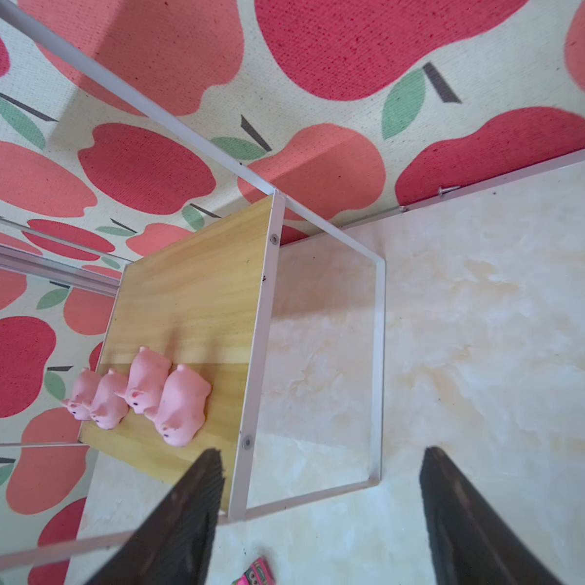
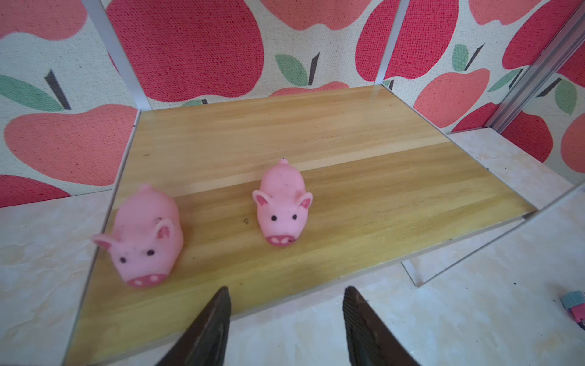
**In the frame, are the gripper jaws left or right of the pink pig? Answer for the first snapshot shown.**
right

